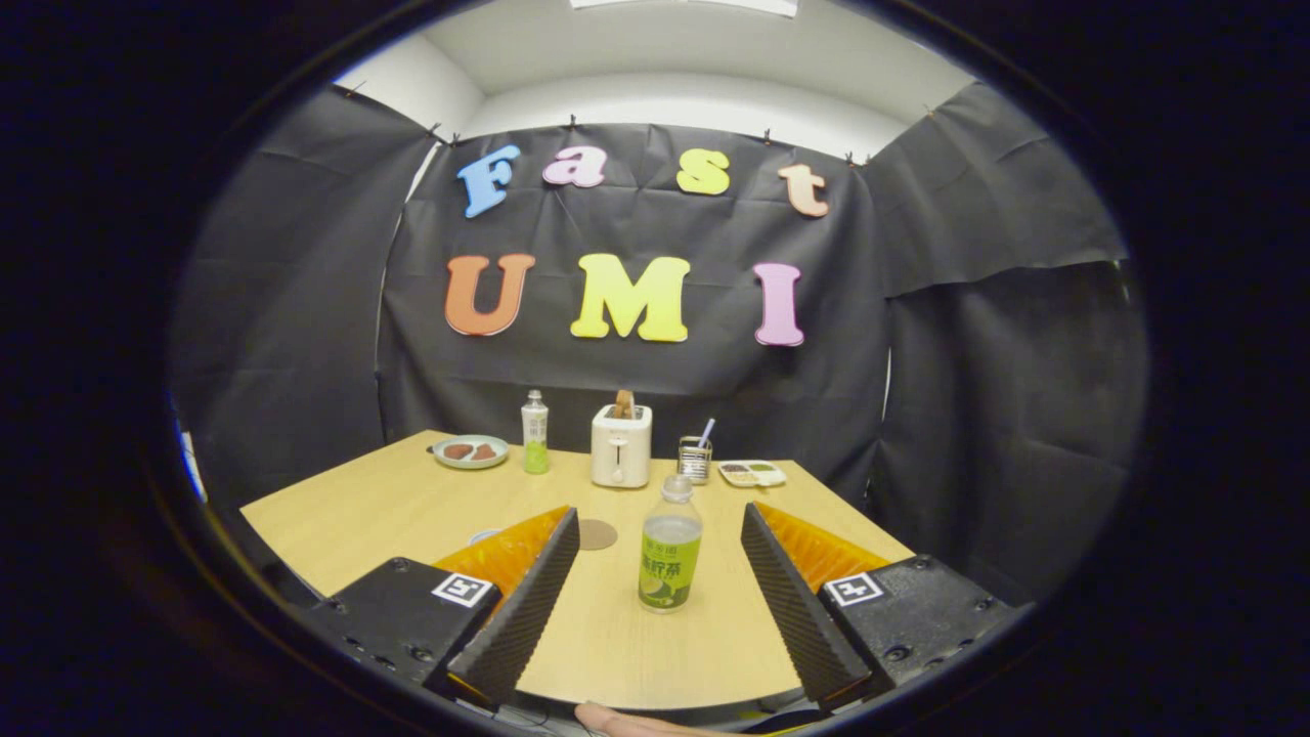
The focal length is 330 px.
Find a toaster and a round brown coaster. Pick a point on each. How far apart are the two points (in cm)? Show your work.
Toaster: pixel (620, 436), depth ≈ 64.8 cm
Round brown coaster: pixel (598, 533), depth ≈ 44.9 cm
Gap in the image plane ≈ 14.2 cm
Depth gap = 64.8 - 44.9 = 19.9 cm
Distance = sqrt(gap in the image plane^2 + depth gap^2) = sqrt(14.2^2 + 19.9^2) = 24.4 cm
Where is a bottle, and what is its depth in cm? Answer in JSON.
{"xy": [670, 528], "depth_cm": 26.6}
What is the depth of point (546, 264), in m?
0.919
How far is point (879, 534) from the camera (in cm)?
40.4
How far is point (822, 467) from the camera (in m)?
0.956
